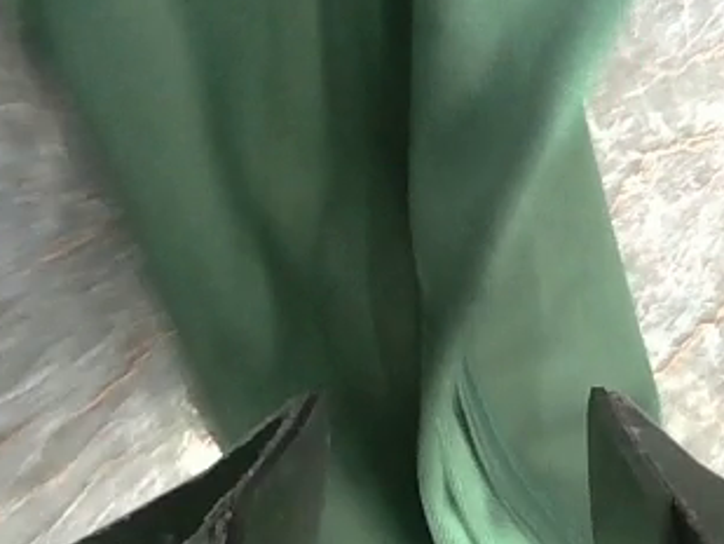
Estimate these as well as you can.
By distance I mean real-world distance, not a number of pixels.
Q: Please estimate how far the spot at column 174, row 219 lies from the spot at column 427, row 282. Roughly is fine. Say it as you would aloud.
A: Forty-nine millimetres.
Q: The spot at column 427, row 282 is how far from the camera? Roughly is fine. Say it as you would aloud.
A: One hundred seventy-eight millimetres.
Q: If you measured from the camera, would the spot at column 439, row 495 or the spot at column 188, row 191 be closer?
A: The spot at column 188, row 191.
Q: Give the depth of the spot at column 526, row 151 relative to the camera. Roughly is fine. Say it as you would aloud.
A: One hundred seventy-two millimetres.
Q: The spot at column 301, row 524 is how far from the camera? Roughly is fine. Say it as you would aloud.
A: One hundred twenty-six millimetres.
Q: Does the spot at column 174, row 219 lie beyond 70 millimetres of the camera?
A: Yep.
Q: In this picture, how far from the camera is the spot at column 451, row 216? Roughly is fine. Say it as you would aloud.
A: One hundred seventy-four millimetres.
